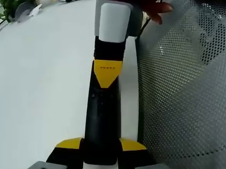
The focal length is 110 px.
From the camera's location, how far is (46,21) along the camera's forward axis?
0.28 meters

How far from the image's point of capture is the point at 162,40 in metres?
0.15

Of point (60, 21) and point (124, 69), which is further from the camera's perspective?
point (60, 21)

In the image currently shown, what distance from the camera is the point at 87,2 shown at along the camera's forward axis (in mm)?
373

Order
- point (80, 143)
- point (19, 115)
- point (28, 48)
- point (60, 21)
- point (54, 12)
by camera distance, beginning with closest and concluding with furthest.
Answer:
point (80, 143) < point (19, 115) < point (28, 48) < point (60, 21) < point (54, 12)

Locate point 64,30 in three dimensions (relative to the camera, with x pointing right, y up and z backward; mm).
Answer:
(-122, 140, -239)

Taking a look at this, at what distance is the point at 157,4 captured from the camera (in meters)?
0.10

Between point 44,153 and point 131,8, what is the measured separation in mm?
179

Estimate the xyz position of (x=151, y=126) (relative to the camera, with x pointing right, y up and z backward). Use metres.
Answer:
(0.052, -0.054, -0.132)

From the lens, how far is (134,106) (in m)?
0.14

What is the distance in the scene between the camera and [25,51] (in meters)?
0.20

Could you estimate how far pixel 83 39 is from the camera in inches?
8.58

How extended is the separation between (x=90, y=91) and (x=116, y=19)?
9.9cm

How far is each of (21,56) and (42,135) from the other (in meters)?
0.19

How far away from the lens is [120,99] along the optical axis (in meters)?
0.15

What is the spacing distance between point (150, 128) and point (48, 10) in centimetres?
54.7

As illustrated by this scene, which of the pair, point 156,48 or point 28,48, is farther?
point 28,48
